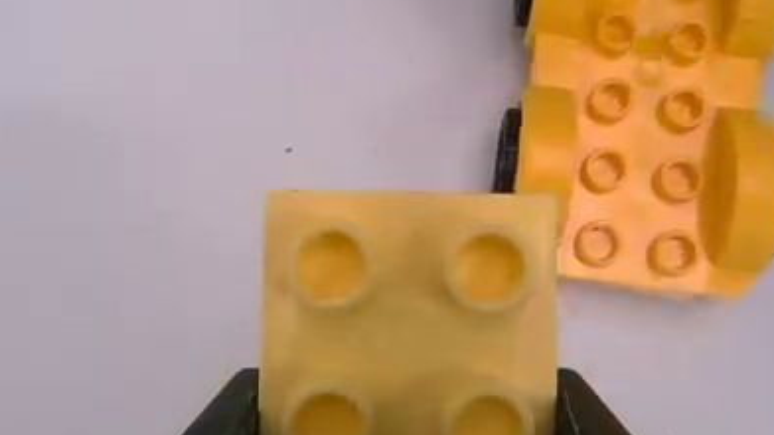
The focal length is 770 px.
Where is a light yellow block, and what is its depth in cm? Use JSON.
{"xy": [409, 303], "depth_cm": 8.3}
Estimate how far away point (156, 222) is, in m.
0.193
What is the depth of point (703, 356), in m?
0.179
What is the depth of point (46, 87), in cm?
20.3
